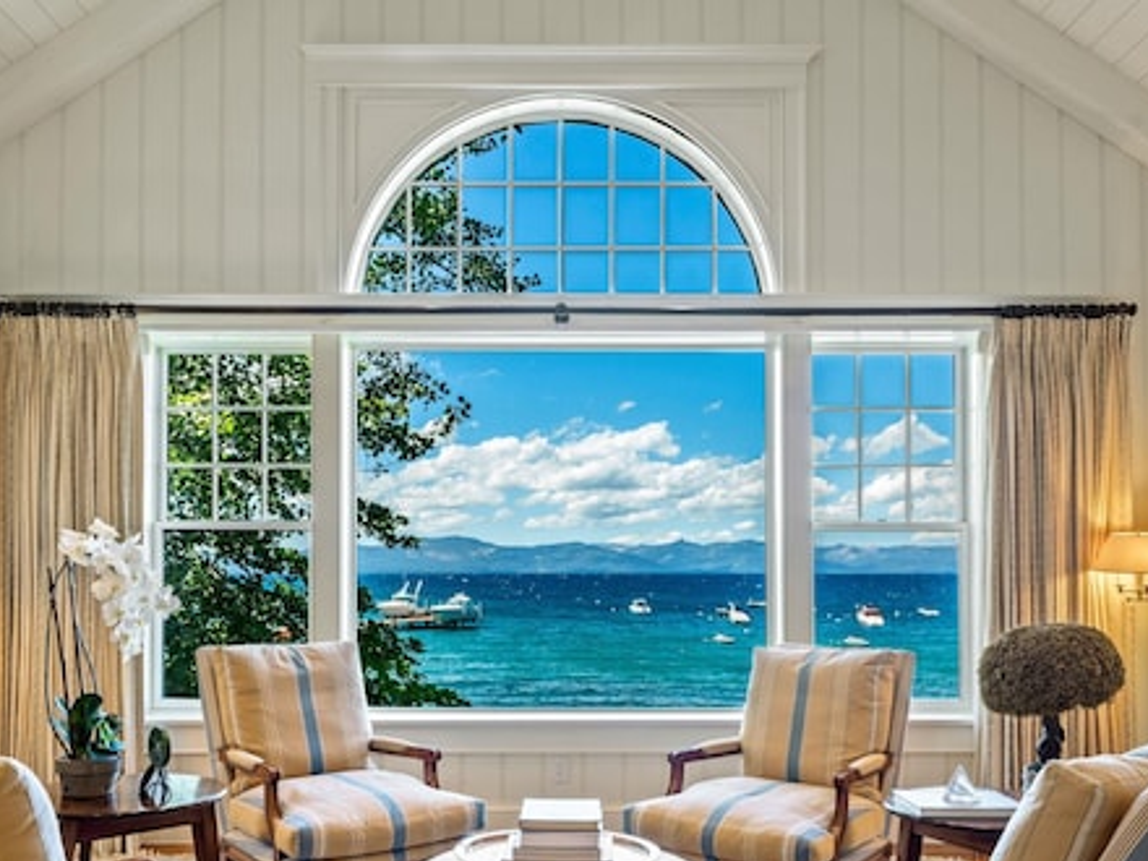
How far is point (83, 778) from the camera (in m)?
3.414
